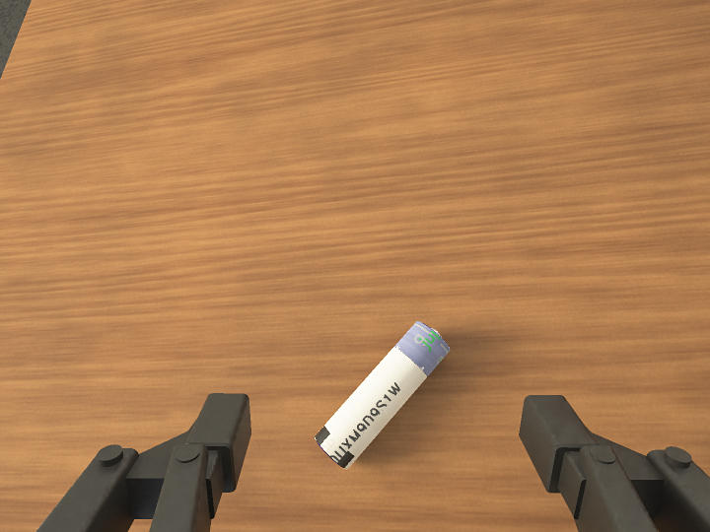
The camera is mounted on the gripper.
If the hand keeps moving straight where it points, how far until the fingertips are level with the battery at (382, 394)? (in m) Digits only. 0.027
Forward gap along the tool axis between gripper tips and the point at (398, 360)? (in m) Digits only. 0.033
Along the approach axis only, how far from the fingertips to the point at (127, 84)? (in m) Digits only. 0.171
